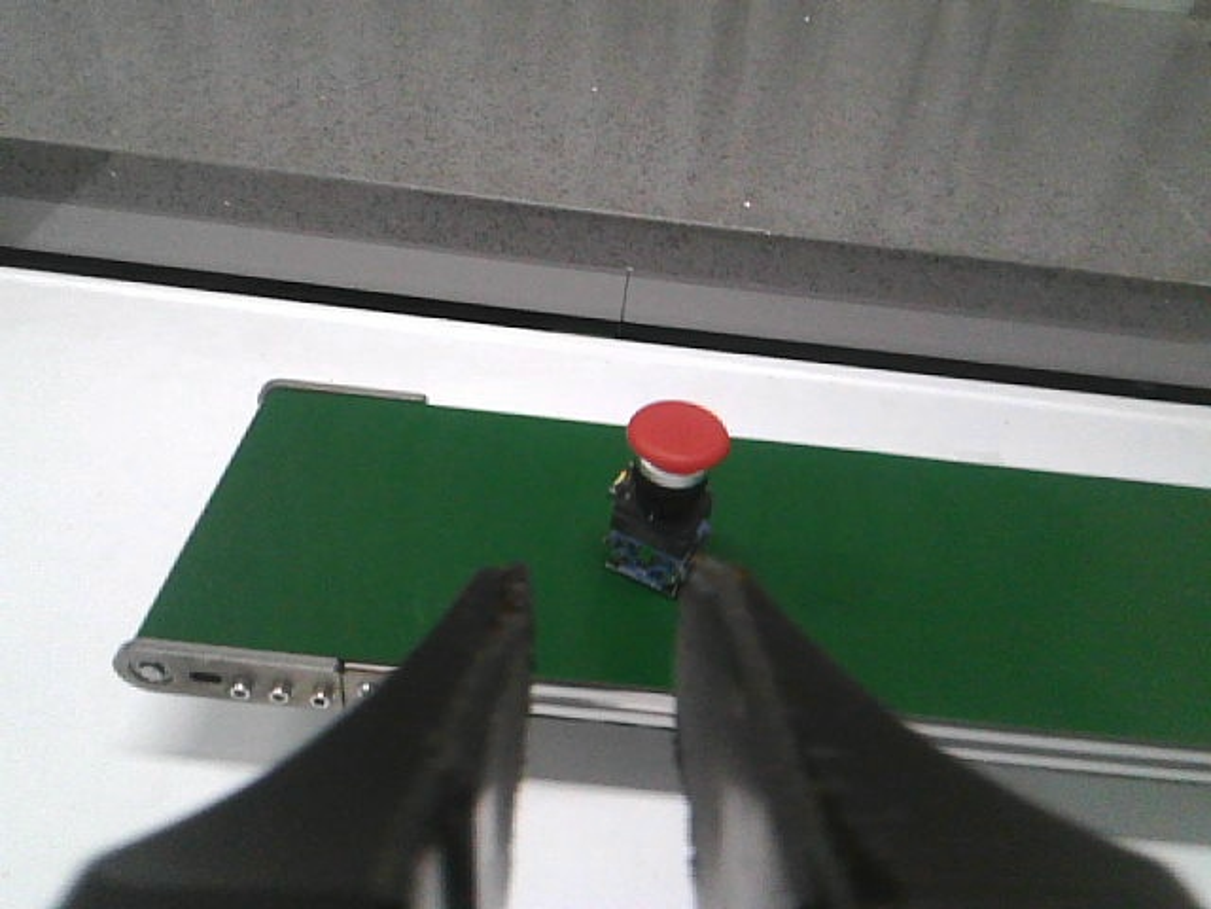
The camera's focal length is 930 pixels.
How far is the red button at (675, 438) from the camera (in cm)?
34.4
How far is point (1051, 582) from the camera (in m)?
0.401
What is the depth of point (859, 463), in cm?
44.8
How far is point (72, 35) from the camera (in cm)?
66.9
